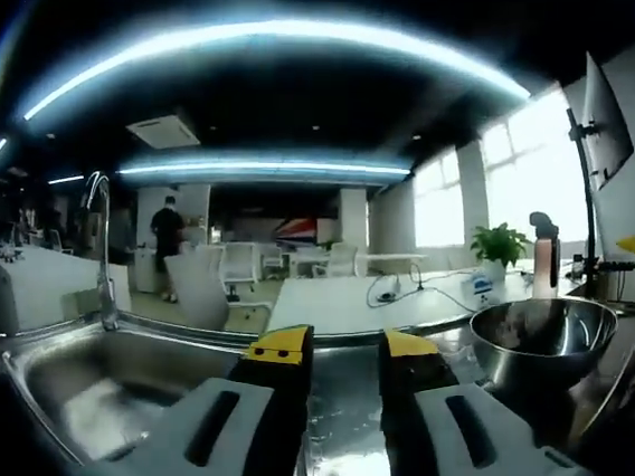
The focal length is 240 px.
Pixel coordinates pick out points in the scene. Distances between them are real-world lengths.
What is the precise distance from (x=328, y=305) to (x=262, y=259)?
4903mm

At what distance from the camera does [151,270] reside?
330.0 cm

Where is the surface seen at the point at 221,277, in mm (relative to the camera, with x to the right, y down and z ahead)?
(-1123, 472, 2595)

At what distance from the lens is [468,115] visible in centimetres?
281.2

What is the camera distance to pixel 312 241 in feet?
18.773

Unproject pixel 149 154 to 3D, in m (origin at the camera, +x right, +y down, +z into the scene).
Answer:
(-3.206, -1.477, 3.415)

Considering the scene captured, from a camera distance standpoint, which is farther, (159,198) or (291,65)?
(159,198)

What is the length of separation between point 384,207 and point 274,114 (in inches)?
164.48

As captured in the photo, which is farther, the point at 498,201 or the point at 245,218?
the point at 245,218

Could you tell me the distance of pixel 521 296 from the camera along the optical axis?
65.8 cm

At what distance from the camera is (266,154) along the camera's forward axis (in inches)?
164.42

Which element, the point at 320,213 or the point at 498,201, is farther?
the point at 320,213

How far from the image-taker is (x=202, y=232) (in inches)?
160.23

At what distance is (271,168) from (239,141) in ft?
3.307

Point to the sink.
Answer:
(106,380)

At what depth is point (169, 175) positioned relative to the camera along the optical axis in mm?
4031

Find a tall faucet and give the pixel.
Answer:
[107,287]

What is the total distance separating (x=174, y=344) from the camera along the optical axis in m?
0.356

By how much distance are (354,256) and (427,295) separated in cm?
242.4

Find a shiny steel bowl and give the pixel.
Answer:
(542, 341)
